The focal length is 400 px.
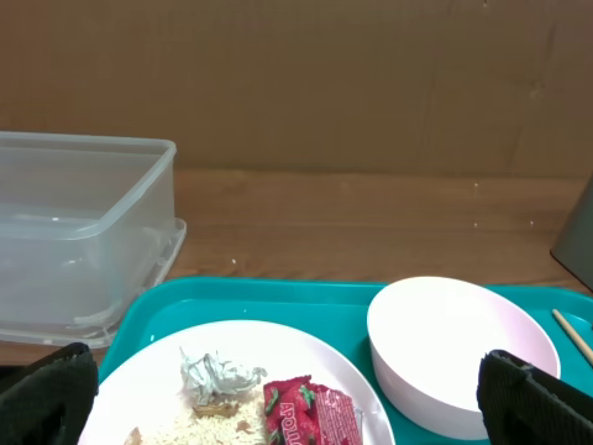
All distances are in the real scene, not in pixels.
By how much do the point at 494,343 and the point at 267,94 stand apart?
420mm

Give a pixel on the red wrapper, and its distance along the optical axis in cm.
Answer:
(313, 412), 22.3 cm

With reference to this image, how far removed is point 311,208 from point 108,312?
0.278 metres

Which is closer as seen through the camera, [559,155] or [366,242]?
[366,242]

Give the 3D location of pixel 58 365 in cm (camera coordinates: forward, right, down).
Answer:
(8.0, -4.8, 2.9)

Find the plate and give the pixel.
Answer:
[251,359]

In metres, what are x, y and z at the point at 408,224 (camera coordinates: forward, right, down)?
(0.488, 0.135, 0.002)

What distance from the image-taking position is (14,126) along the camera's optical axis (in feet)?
1.914

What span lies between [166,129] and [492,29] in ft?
1.526

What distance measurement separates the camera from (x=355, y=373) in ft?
0.876

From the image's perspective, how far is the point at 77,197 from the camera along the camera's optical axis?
45.2 centimetres

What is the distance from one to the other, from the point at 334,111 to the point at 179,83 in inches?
8.65

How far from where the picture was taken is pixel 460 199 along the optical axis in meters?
0.550

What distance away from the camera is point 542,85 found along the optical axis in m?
0.560

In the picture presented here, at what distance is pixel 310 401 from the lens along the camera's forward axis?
0.755 feet

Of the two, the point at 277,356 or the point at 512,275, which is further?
the point at 512,275

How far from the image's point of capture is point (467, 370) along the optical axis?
0.293 metres

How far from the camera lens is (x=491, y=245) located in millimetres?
453

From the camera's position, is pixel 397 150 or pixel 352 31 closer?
pixel 352 31
